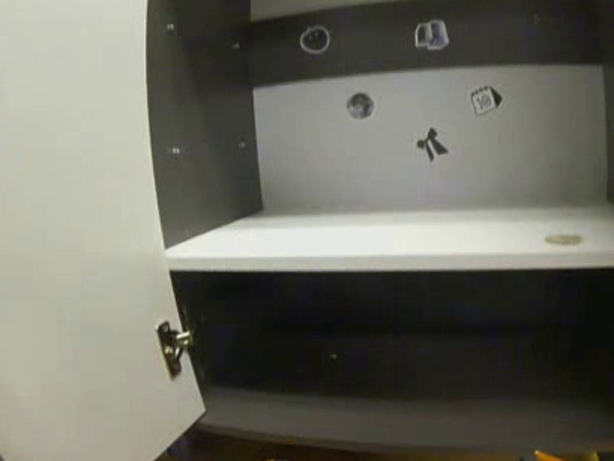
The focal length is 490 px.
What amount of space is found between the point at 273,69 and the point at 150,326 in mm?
446

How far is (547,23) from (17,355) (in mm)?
700

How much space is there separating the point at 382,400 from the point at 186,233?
0.293 m

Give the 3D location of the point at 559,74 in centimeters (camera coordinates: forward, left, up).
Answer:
(53.7, -32.0, 24.0)

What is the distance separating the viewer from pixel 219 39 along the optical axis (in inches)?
22.86

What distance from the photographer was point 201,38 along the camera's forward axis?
21.17 inches

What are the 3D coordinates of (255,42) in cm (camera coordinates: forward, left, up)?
(66.7, 8.6, 31.6)

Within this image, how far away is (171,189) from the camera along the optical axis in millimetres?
496

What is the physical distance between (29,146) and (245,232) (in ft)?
0.977

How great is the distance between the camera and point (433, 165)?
24.64 inches

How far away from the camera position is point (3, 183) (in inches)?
11.05

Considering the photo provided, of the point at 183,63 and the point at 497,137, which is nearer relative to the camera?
the point at 183,63

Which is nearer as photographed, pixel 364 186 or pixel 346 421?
pixel 346 421

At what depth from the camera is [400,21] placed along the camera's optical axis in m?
0.594

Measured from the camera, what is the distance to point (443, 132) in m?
0.611

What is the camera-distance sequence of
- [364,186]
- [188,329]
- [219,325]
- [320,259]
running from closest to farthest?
[320,259]
[188,329]
[219,325]
[364,186]

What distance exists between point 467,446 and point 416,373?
0.152 metres

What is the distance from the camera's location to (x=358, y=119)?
647 mm

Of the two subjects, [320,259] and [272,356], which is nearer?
[320,259]

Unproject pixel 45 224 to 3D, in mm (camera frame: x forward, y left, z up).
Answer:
(319, 196, 7)

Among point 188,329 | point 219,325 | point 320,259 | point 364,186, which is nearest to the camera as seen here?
point 320,259

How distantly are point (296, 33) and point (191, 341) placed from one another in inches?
19.28

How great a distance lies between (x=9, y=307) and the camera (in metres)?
0.281
